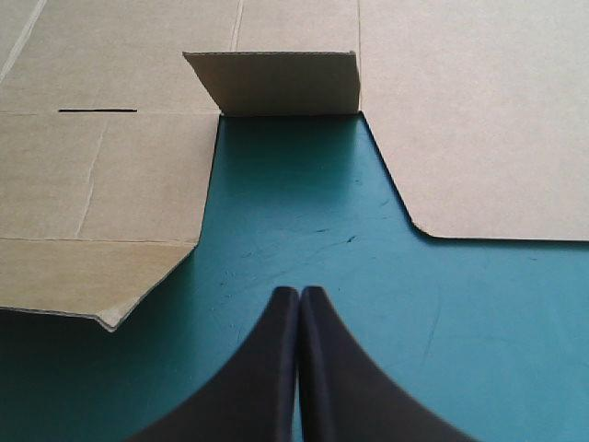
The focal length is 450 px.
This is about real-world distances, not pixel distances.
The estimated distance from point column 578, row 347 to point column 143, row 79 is 12.8 inches.
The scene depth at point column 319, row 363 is 3.2 inches.
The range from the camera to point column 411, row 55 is 13.5 inches.
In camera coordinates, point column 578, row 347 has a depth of 9.2 inches.
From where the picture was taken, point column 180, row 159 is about 12.0 inches away.
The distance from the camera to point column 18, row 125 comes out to 12.8 inches.
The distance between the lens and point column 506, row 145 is 11.8 inches.
